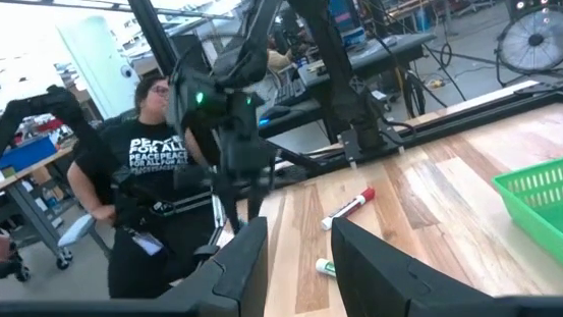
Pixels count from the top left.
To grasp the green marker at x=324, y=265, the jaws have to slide right.
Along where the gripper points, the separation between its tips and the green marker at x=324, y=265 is twenty-nine centimetres.
